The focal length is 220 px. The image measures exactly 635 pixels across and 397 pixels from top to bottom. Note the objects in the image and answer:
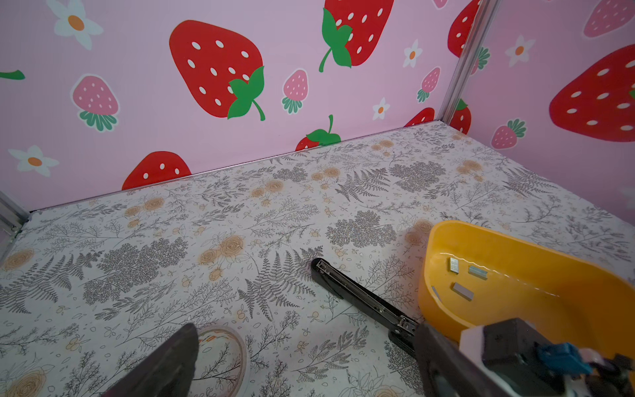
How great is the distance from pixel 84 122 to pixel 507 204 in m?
0.884

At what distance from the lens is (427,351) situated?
0.087 m

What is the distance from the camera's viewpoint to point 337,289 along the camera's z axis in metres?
0.329

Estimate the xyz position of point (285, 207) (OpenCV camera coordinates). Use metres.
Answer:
(-0.050, 0.000, 0.474)

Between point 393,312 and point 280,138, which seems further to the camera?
point 280,138

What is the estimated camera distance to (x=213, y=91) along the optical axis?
494 millimetres

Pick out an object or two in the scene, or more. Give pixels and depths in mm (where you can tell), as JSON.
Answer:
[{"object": "stapler", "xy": [358, 298], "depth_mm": 312}, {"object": "tray", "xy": [444, 301]}, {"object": "table", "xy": [240, 224], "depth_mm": 442}, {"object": "staples", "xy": [477, 272], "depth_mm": 359}]

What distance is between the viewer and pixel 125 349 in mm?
293

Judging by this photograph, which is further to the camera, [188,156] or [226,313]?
[188,156]

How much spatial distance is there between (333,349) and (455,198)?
0.399 meters

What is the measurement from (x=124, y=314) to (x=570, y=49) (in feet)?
3.241

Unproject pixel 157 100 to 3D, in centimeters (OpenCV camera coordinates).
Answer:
(-31.6, -21.1, 46.5)

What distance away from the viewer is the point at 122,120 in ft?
1.513

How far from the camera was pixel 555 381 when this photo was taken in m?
0.153

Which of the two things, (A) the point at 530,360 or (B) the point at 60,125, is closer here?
(A) the point at 530,360

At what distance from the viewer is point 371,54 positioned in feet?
1.889

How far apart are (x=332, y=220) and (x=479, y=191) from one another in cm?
35.2

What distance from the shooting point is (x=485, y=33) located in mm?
629
